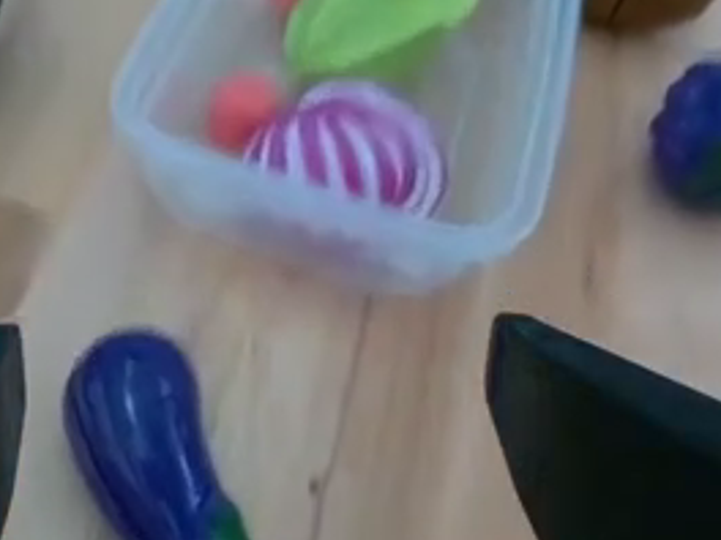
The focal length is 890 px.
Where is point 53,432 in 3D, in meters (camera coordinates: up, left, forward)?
(-0.045, 0.083, 0.233)

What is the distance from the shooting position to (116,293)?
0.262m

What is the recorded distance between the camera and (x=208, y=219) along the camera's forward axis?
26.3 centimetres

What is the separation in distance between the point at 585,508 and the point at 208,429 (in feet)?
0.541

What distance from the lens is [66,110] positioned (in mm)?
300

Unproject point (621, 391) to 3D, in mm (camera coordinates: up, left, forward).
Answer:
(-11, -23, 90)

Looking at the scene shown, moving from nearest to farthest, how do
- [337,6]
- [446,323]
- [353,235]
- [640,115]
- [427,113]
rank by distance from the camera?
[353,235] < [446,323] < [337,6] < [427,113] < [640,115]

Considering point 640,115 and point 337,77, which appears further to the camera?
point 640,115

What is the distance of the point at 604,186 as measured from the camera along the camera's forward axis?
0.333m

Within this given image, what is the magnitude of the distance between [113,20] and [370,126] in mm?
132

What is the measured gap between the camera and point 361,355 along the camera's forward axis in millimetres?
270

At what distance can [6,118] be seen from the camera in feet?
0.955

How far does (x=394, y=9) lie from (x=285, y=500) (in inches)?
6.67

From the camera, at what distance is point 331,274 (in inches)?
10.79

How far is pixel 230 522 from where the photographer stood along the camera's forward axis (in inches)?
8.30

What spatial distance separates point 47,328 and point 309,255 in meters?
0.080

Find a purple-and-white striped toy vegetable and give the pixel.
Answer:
[348, 140]

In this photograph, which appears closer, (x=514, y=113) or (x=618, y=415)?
(x=618, y=415)
